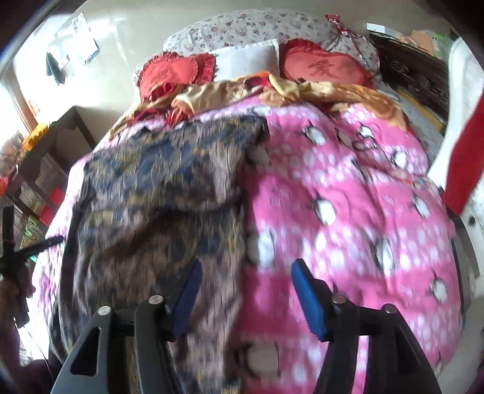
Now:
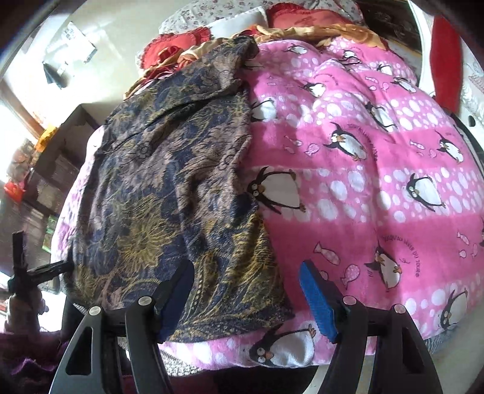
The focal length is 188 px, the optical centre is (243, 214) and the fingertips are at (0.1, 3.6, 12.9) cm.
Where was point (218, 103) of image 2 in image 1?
[209, 218]
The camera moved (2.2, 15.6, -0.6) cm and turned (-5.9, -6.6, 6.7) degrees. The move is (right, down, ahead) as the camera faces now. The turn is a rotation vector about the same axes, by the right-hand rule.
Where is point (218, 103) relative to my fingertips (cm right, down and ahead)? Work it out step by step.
Same point in image 1: (209, 218)
Lens distortion: too large to triangulate
Depth ≈ 25.8 cm
Right of the camera ≈ -3.9 cm
Down from the camera ≈ -17.6 cm
From the fingertips = (right, down, depth) − fingertips = (-3.9, -17.6, 25.8) − (0.1, 3.6, 12.9) = (-4.0, -21.2, 12.9) cm
Would the fingertips close on that exact spot? no
